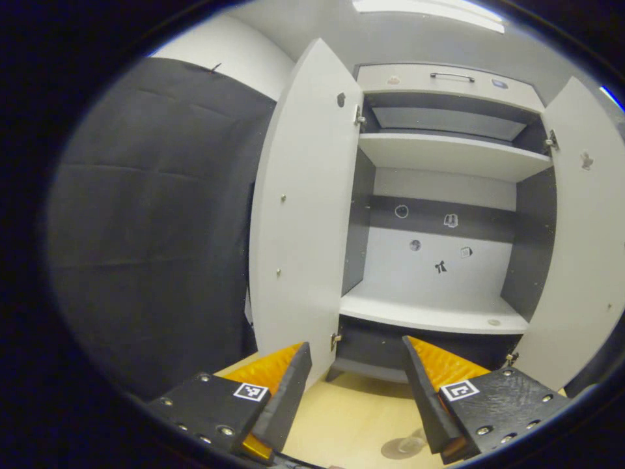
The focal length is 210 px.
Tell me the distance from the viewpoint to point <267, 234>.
23.6cm
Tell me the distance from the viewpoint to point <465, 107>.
35.1cm
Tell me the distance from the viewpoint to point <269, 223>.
23.5cm
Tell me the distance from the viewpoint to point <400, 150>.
49.0cm
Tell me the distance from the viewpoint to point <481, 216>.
51.7cm
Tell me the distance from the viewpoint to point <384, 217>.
70.1cm
